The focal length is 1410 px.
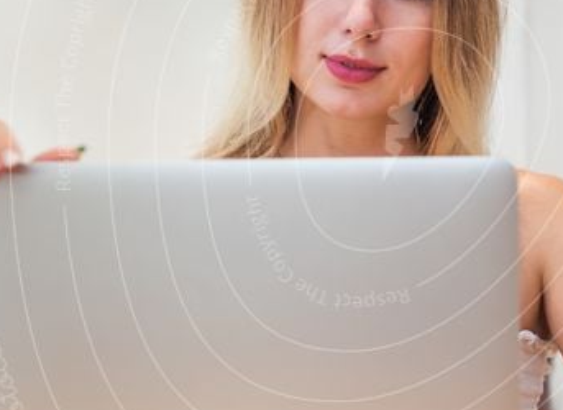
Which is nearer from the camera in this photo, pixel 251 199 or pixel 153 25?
pixel 251 199

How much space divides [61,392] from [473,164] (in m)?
0.19

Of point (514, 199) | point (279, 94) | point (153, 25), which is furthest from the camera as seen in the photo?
point (153, 25)

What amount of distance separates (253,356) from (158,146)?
45.4 inches

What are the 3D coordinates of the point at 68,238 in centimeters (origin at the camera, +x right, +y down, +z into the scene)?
(-8, 1, 56)

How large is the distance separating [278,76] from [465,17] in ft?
0.54

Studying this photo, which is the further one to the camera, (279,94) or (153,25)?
(153,25)

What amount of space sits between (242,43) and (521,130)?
0.39 m

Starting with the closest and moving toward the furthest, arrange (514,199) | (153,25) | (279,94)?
1. (514,199)
2. (279,94)
3. (153,25)

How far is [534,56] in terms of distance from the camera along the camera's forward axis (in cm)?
158

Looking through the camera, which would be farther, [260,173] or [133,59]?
[133,59]

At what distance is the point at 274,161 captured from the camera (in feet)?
1.80

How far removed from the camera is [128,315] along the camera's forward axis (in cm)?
56

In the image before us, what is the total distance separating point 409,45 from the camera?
1.12 metres

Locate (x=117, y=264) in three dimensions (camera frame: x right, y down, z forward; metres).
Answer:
(-0.06, 0.02, 0.56)

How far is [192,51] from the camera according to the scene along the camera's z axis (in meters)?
1.64

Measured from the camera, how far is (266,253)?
547 mm

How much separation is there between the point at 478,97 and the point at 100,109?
0.68 meters

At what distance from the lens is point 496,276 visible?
1.81ft

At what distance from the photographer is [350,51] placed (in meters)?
1.18

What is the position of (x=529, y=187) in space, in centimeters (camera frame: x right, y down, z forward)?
(19, -1, 108)

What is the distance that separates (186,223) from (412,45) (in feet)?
1.95

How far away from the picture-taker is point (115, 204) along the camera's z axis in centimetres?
56
